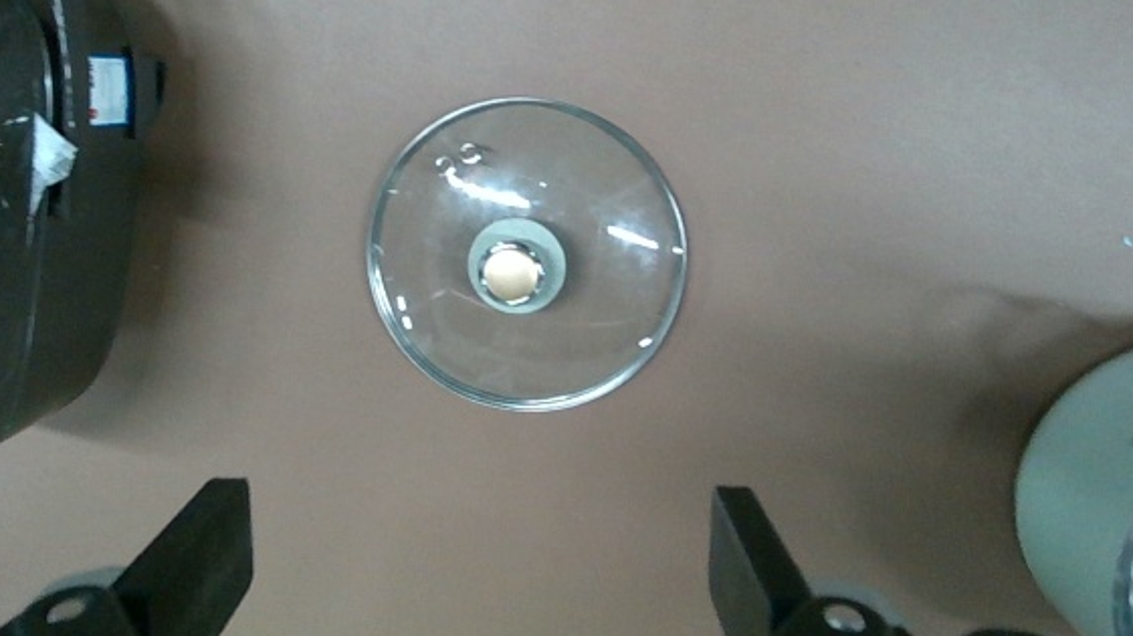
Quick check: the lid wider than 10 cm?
Yes
